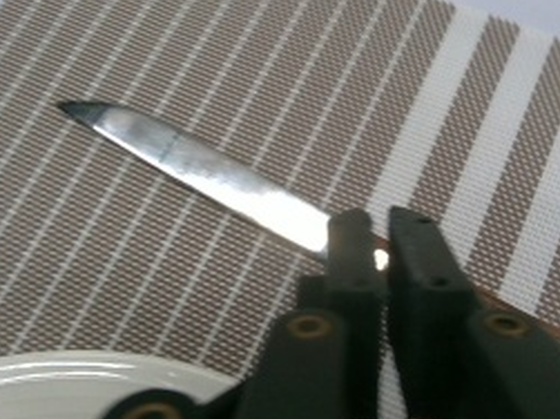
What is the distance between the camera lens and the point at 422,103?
15.3 centimetres

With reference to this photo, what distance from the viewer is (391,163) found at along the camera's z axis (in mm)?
149

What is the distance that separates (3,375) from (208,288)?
5.4cm

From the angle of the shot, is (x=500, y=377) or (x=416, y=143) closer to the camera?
(x=500, y=377)

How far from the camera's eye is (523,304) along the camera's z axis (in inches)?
5.10

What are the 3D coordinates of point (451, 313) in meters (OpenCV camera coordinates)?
(0.027, 0.016, 0.073)

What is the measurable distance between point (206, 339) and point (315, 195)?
5.3cm

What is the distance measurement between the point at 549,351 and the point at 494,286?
0.076 m

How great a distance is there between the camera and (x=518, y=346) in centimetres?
6.3

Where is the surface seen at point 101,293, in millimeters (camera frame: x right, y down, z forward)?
(-52, 25, 149)

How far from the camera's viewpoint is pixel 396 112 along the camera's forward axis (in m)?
0.154

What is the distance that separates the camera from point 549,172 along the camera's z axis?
14.0 centimetres

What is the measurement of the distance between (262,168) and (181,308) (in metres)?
0.049

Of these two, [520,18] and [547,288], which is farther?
[520,18]

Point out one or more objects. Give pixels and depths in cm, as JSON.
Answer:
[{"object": "knife", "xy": [195, 172], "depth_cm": 15.6}]

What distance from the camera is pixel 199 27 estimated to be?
174 millimetres

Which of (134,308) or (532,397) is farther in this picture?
(134,308)

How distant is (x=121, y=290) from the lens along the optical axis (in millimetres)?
148
